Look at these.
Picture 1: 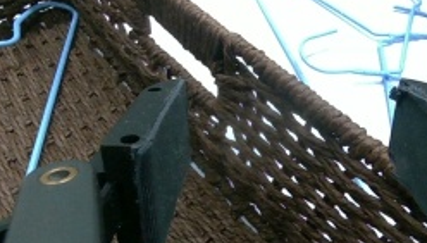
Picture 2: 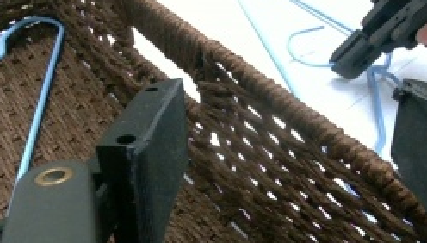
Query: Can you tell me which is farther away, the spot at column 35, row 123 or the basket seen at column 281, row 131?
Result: the spot at column 35, row 123
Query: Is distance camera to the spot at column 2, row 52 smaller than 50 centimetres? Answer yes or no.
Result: yes
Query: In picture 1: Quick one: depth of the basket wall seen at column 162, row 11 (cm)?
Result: about 22.1 centimetres
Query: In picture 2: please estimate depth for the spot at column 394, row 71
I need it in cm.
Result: about 34.9 centimetres
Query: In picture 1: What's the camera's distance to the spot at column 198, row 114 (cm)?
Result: about 23.2 centimetres
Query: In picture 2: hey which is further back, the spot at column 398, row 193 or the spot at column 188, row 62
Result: the spot at column 188, row 62
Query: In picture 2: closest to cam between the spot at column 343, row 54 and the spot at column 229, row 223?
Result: the spot at column 229, row 223
